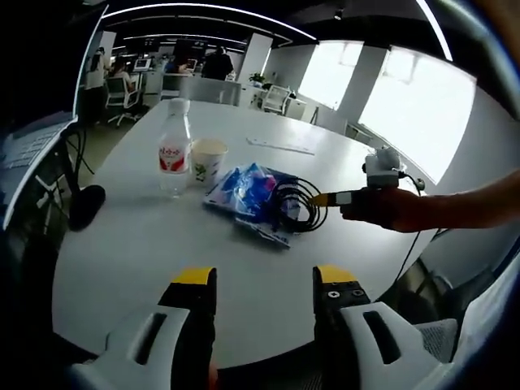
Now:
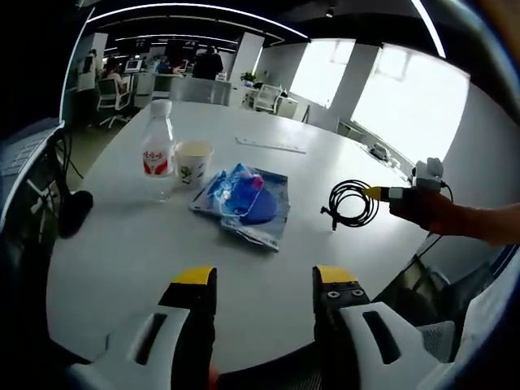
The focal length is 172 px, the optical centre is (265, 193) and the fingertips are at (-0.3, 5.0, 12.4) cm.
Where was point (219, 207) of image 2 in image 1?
[235, 202]
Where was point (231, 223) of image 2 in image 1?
[246, 219]
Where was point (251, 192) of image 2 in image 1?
[264, 192]
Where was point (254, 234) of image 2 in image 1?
[266, 231]
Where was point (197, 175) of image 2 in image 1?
[212, 173]
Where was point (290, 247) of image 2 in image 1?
[300, 245]
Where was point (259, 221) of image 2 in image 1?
[271, 219]
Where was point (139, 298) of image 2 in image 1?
[148, 292]
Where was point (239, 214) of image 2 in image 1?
[253, 212]
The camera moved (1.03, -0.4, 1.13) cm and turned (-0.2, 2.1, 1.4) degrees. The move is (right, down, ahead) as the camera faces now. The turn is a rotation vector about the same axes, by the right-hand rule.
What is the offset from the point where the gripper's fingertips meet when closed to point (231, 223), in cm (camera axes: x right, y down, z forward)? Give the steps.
Match in image 1: (246, 219)
Lens distortion: small
Corrected for the turn = (246, 219) rotated by (0.2, -2.1, -1.4) degrees = (240, 219)
Parallax in x = 240 − 231 = 9 px, too small to triangulate
Estimated depth ≈ 26.5 cm
Right of the camera = (x − centre x) × depth / focal length = (231 − 265) × 26.5 / 172 = -5.2 cm
Down from the camera = (y − centre y) × depth / focal length = (223 − 193) × 26.5 / 172 = 4.6 cm
Offset = (right, down, depth) − fingertips = (-5.2, 4.6, 26.5) − (-0.3, 5.0, 12.4) = (-4.9, -0.4, 14.1) cm
If I closed now, would that point be between the fingertips? no
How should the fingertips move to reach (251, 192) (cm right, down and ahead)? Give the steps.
Match in image 1: (264, 192)
Lens distortion: small
Corrected for the turn = (264, 192) rotated by (0.2, -2.1, -1.4) degrees = (258, 192)
Parallax in x = 258 − 251 = 7 px, too small to triangulate
Estimated depth ≈ 32.7 cm
Right of the camera = (x − centre x) × depth / focal length = (251 − 265) × 32.7 / 172 = -2.7 cm
Down from the camera = (y − centre y) × depth / focal length = (192 − 193) × 32.7 / 172 = -0.2 cm
Offset = (right, down, depth) − fingertips = (-2.7, -0.2, 32.7) − (-0.3, 5.0, 12.4) = (-2.4, -5.2, 20.3) cm
If I closed now, would that point be between the fingertips? no
